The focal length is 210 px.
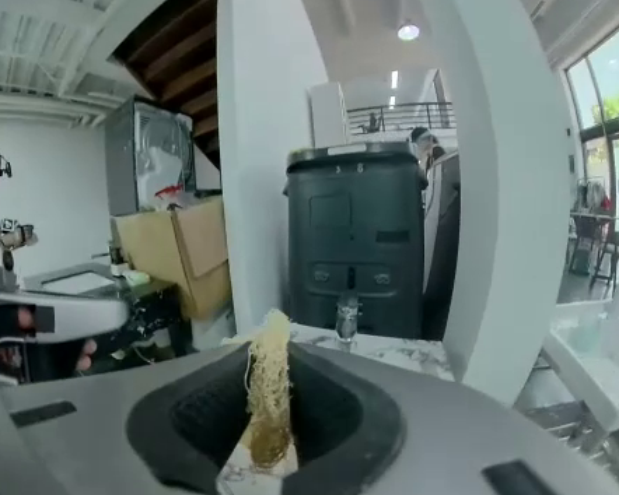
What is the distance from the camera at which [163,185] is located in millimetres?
1238

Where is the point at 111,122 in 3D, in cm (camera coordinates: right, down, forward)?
(-149.7, -98.8, 104.0)

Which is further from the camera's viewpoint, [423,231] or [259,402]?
[423,231]

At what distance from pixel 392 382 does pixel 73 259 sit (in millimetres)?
3481

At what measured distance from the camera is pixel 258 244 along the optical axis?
0.94 meters

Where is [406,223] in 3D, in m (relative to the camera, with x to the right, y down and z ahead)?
(0.349, -0.084, 0.741)

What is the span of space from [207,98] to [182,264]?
1.98 metres

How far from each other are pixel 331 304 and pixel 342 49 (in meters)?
5.29

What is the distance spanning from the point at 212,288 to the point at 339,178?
0.67 meters

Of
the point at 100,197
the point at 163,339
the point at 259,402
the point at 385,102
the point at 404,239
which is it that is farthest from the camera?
the point at 385,102

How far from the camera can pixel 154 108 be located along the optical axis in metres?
1.10

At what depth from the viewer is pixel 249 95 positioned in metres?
0.81

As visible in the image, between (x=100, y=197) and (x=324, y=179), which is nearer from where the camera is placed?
(x=324, y=179)

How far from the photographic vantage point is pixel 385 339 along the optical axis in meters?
0.50

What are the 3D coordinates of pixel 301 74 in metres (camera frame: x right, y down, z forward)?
(-0.011, -1.529, 1.560)

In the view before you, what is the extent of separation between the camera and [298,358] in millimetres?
92

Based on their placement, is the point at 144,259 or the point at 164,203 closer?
the point at 144,259

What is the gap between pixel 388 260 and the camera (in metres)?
0.77

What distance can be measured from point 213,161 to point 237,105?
7.163 ft

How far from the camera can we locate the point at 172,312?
0.70 m

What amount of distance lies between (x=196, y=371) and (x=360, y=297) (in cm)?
79.6

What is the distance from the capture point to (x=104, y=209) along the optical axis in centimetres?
210.0

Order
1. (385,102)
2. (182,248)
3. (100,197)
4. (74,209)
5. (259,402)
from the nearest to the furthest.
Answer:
(259,402), (182,248), (74,209), (100,197), (385,102)
